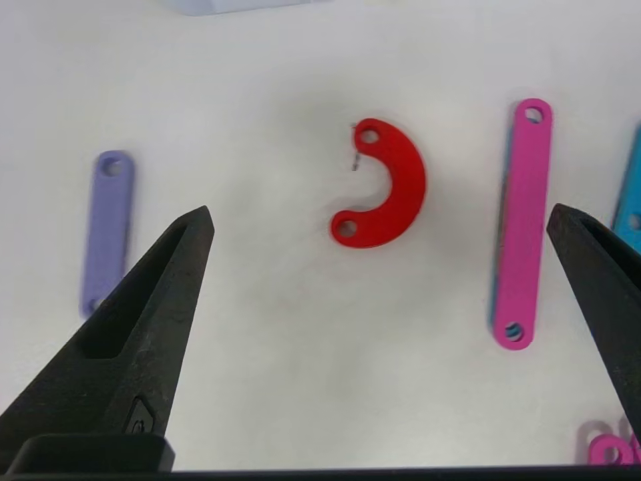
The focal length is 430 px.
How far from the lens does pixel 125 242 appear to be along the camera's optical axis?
0.748 feet

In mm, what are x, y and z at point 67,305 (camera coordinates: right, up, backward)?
(-129, -33, -229)

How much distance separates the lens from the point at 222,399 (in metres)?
0.219

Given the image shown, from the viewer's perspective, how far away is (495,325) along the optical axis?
20.7cm

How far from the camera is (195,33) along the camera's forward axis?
243 mm

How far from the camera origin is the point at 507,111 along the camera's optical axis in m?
0.230

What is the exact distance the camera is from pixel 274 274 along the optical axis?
0.225 meters

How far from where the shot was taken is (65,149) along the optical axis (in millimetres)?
239

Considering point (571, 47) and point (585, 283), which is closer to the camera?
point (585, 283)

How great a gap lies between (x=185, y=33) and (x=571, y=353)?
27.0 cm

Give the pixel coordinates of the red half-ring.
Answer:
(408,184)

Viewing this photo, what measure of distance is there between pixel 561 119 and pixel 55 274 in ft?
0.929

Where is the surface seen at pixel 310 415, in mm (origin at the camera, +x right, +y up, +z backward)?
(-4, -87, -216)

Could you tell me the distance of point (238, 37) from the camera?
0.241 metres

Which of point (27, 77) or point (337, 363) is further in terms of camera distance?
point (27, 77)

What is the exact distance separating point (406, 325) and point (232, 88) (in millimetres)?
158

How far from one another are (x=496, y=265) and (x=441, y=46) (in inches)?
4.95

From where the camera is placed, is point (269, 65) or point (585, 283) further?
point (269, 65)
